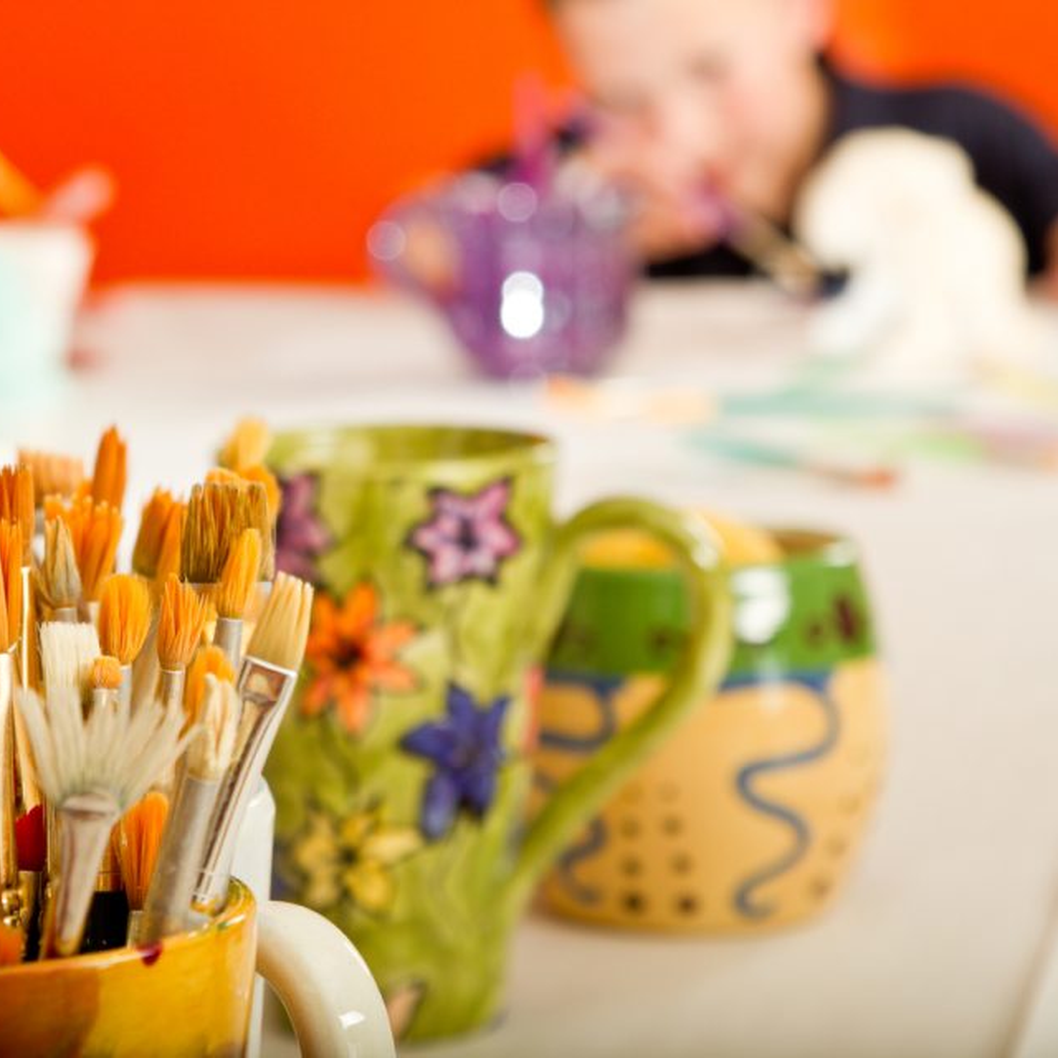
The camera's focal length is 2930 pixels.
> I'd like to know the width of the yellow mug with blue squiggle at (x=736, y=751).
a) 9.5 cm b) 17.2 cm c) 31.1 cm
a
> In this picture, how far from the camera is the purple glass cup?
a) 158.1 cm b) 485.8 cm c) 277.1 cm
a
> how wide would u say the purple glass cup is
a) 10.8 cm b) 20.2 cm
a
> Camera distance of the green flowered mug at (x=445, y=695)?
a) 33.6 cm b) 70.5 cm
b
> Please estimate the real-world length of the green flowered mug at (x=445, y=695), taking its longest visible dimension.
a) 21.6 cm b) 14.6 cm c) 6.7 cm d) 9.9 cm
b
